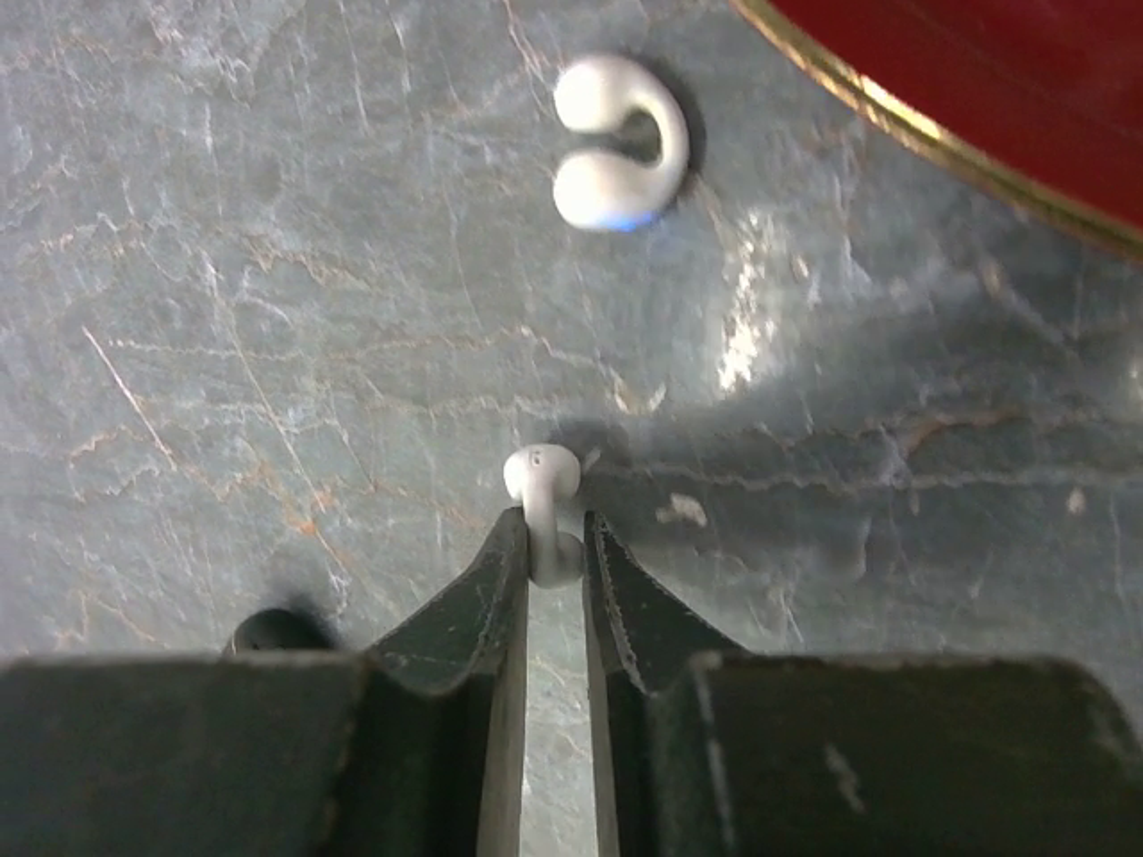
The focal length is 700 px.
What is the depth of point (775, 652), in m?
0.14
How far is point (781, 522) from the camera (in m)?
0.13
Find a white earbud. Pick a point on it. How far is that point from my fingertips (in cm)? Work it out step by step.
Where the fingertips would meet: pixel (559, 527), depth ≈ 14.9 cm
White earbud: pixel (540, 479), depth ≈ 14.5 cm
Forward = object depth − fingertip depth = 14.5 − 14.9 = -0.4 cm
Right of the fingertips ≈ -0.4 cm
Down from the fingertips ≈ -1.0 cm
Distance = √(forward² + right² + down²) = √((-0.4)² + (-0.4)² + (-1.0)²) = 1.1 cm
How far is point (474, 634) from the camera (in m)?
0.08
